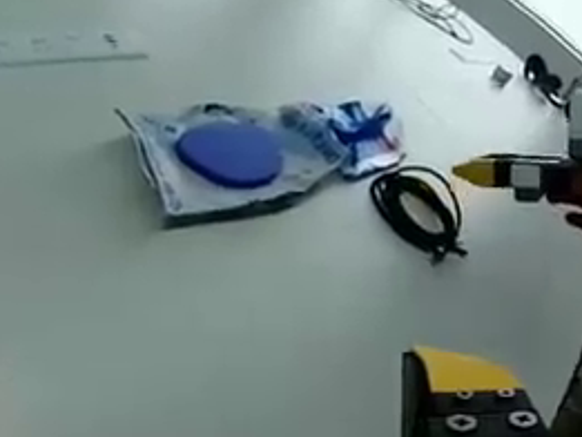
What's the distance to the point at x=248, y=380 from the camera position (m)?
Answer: Somewhere near 0.296 m.
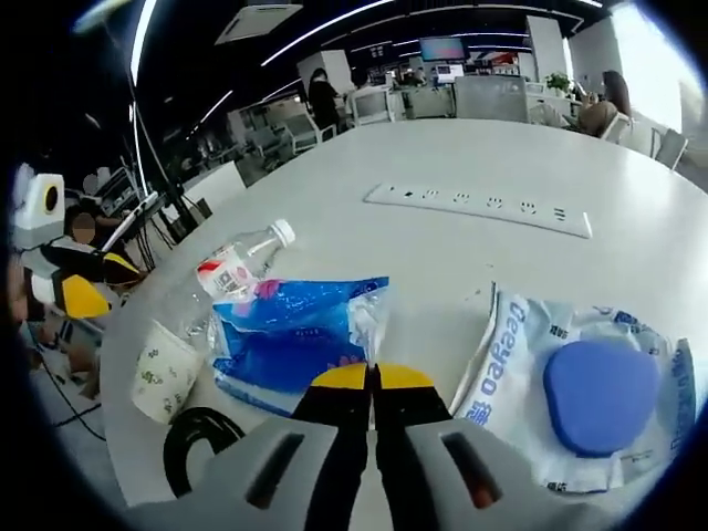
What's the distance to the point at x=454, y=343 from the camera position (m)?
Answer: Somewhere near 0.142 m.
